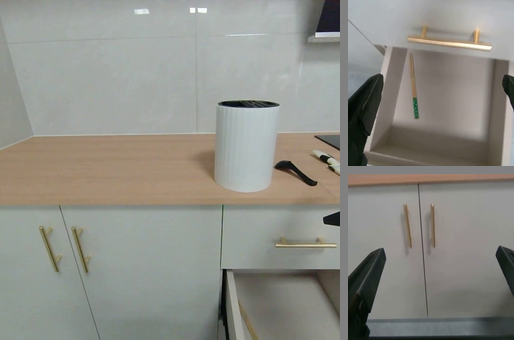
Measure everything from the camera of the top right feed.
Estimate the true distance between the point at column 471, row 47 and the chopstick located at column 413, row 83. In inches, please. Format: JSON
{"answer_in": 12.9}
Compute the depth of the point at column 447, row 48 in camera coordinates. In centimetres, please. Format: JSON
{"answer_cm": 32.4}
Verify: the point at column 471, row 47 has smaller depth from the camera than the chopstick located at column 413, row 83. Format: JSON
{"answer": true}
